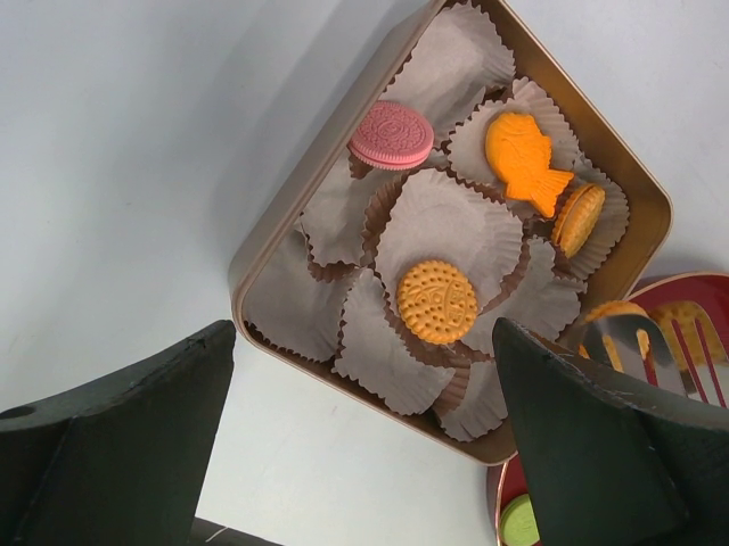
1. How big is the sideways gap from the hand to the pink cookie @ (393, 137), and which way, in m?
Should be 0.015 m to the right.
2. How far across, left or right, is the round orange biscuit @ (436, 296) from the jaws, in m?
Around 0.041 m to the right.
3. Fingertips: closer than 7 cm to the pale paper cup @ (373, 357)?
No.
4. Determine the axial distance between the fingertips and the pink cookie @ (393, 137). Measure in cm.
10.9 cm forward.
